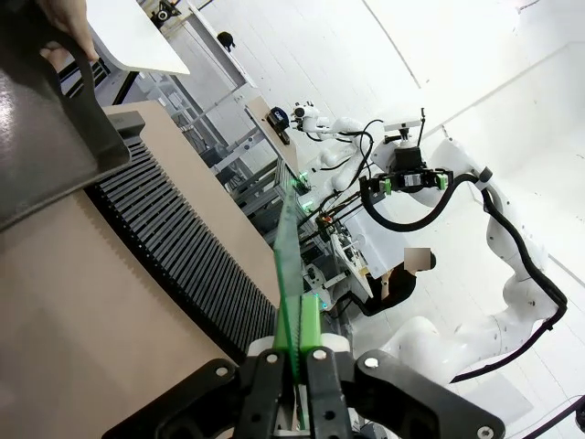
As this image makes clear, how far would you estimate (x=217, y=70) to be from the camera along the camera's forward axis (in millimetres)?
3539

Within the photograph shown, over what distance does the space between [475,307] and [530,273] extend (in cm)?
307.1

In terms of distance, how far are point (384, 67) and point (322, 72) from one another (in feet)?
2.579

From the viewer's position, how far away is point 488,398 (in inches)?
43.24

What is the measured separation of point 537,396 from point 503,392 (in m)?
1.581

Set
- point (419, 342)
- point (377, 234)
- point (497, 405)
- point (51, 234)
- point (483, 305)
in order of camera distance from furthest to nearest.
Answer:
point (483, 305)
point (377, 234)
point (497, 405)
point (419, 342)
point (51, 234)

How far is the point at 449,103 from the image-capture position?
387.3 centimetres

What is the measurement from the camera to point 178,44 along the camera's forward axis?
11.020ft

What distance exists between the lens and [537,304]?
61.3cm

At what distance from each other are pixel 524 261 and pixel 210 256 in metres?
0.649

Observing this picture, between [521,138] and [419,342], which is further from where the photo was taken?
[521,138]

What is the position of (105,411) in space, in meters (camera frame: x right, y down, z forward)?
(-0.165, 0.165, 0.227)

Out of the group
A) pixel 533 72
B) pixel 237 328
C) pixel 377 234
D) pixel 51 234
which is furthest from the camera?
pixel 533 72

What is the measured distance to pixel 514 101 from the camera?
379.1cm

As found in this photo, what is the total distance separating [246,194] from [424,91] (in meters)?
2.768

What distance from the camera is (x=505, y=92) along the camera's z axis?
12.308ft

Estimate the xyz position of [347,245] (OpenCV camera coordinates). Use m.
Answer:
(0.444, 0.168, 2.627)

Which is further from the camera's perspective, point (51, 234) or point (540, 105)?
point (540, 105)

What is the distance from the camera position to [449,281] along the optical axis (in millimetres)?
3732

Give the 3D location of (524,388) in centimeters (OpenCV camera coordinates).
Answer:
(195.5, 137.9, 205.7)

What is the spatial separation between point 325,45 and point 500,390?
3.824 metres

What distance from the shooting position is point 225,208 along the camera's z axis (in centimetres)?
72.6

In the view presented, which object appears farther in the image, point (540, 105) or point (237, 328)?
point (540, 105)
